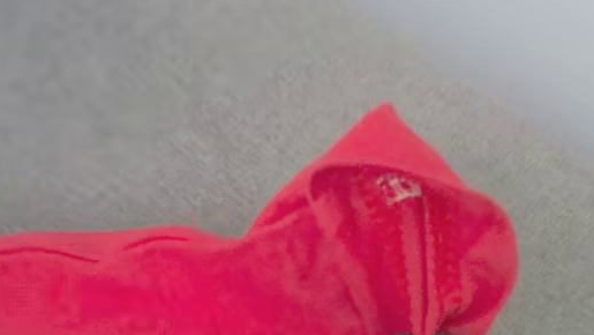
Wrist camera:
### Estimate depth: the surface at (267, 148). Reply in plain English.
I'd estimate 25.7 centimetres.

### Depth reading at the surface at (167, 284)? Reply in plain English.
Somewhere near 20.6 centimetres.

### Estimate the camera's range to the surface at (350, 53). Reply in plain English.
28.2 centimetres, roughly.

### Estimate the distance from the camera to the surface at (299, 53). Reply in plain English.
28.3 centimetres from the camera.

